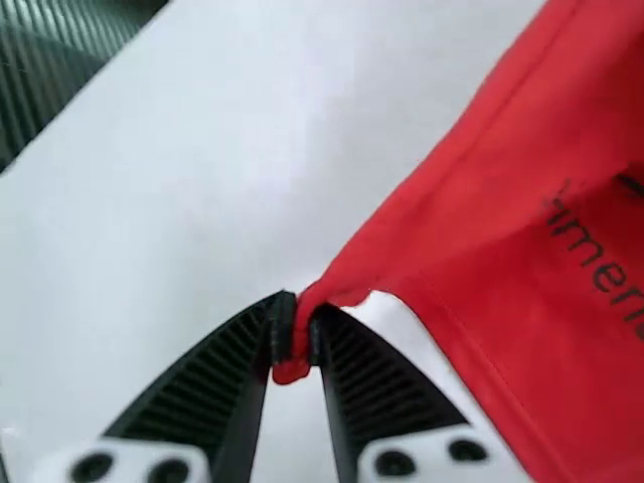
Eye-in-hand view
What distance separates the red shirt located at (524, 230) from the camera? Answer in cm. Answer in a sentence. The red shirt located at (524, 230) sits about 22.1 centimeters away.
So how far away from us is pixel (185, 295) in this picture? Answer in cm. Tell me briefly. About 32.0 centimeters from the camera.
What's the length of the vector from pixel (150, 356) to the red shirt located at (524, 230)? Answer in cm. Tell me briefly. Around 26.5 centimeters, point to point.
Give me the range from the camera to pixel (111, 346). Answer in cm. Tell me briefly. 35.1 centimeters from the camera.
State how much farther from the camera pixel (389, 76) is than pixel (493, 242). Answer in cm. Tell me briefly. By about 3.5 centimeters.
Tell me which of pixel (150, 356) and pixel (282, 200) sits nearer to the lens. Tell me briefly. Pixel (282, 200).
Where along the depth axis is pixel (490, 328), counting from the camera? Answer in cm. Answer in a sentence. Its depth is about 22.4 centimeters.
